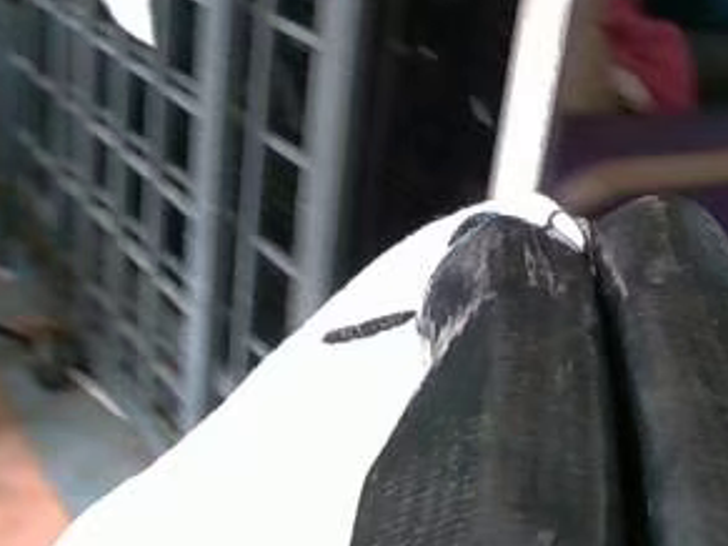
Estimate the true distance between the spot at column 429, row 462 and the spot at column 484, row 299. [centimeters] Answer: about 1.5 centimeters
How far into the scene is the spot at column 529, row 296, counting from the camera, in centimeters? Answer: about 7.4 centimeters
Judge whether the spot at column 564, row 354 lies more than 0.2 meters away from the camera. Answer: nope
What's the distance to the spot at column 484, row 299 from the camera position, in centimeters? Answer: about 7.5 centimeters
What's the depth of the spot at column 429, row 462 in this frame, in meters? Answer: about 0.064 meters
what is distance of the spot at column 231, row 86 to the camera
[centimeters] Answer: about 106.9 centimeters
